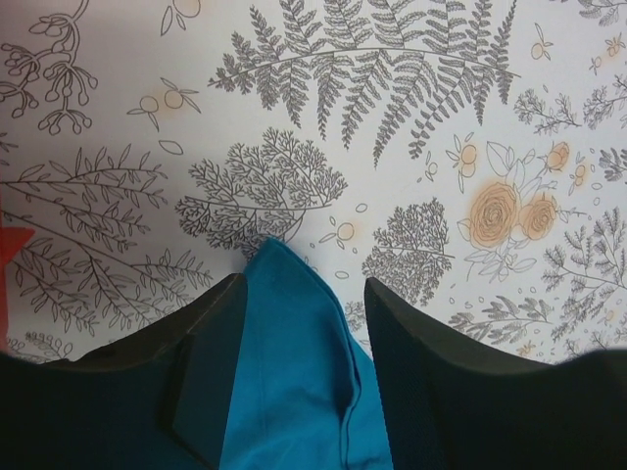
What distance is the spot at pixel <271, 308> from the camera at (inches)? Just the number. 7.0
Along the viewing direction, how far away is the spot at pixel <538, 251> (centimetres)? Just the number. 24.8
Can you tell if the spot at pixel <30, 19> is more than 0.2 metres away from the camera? no
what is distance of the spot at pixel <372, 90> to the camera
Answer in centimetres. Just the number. 17.2
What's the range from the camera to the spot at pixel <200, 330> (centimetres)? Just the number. 9.0
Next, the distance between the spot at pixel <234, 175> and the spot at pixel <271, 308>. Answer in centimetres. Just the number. 6.3
